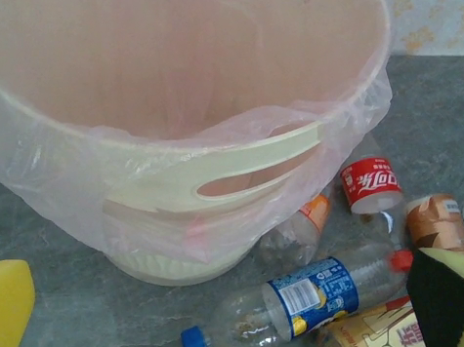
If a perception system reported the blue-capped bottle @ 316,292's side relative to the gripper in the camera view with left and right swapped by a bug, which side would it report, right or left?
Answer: left
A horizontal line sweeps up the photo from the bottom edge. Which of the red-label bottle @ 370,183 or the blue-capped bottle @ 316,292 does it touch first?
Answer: the blue-capped bottle
